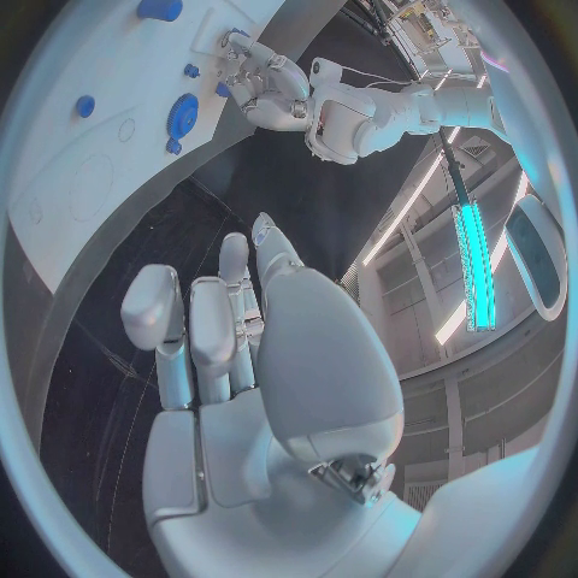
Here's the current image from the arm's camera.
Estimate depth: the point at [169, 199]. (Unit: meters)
Approximately 0.616 m.
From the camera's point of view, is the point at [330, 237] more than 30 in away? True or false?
True.
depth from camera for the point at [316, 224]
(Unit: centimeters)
117.3 cm.
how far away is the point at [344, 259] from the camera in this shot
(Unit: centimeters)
Close to 138.6 cm.
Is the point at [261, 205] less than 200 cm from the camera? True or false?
True.
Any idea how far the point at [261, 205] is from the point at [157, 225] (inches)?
That's roughly 25.1 in.
